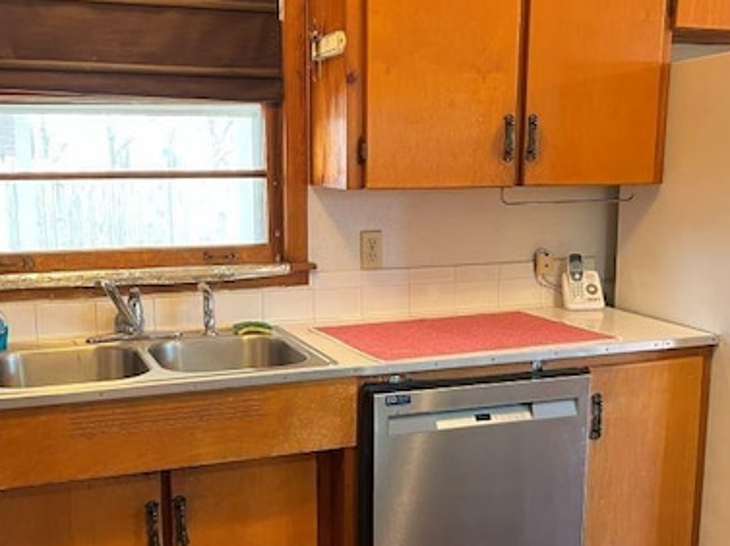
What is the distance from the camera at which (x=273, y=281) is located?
2.61m

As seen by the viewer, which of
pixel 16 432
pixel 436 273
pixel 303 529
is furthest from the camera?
pixel 436 273

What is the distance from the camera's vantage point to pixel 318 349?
228 cm

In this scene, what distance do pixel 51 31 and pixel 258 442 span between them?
3.84ft

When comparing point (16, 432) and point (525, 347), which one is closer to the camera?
point (16, 432)

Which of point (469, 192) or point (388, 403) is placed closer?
point (388, 403)

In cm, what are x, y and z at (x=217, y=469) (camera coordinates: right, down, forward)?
(-34, 45, 207)

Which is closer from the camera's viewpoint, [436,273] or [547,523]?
[547,523]

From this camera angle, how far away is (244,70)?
250cm

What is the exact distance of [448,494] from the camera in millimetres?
2177

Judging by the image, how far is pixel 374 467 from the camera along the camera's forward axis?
2112 mm

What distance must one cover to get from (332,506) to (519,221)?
45.9 inches

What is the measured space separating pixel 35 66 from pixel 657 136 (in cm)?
170

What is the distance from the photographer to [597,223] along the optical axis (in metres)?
2.99

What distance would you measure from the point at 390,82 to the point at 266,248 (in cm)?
63

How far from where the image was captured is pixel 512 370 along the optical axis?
2259mm

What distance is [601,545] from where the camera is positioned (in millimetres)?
2419

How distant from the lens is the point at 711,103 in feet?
8.11

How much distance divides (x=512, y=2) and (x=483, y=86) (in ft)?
0.75

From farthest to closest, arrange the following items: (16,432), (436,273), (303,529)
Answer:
(436,273), (303,529), (16,432)

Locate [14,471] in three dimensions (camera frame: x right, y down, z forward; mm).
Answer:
(-728, 412, 1858)

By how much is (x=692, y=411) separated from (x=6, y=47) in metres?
2.04

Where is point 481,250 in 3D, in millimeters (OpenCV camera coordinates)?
(364, -68, 2856)
